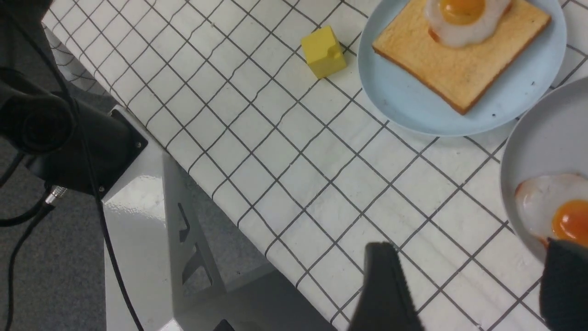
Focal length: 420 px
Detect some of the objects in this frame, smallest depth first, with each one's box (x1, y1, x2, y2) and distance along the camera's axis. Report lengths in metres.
1. fried egg: [515, 174, 588, 246], 0.342 m
2. gray plate: [500, 77, 588, 262], 0.362 m
3. toast slice: [373, 0, 551, 115], 0.388 m
4. light blue plate: [358, 0, 567, 136], 0.420 m
5. yellow cube: [301, 26, 346, 79], 0.434 m

